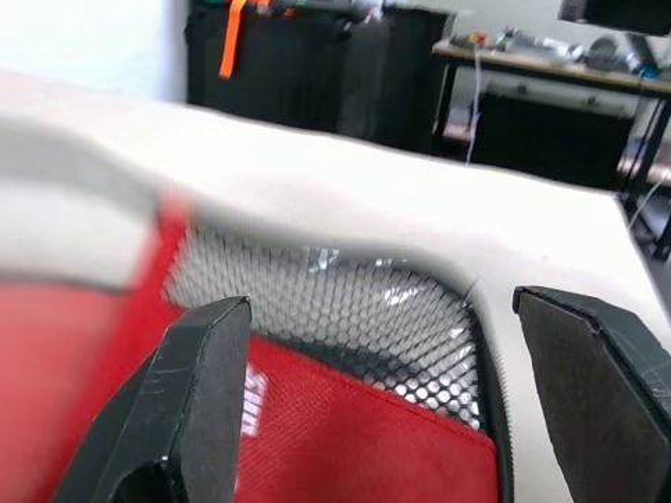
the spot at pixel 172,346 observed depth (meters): 0.076
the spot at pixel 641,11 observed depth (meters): 0.165
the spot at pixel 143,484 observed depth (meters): 0.060
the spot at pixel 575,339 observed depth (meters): 0.083
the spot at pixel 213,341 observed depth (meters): 0.079
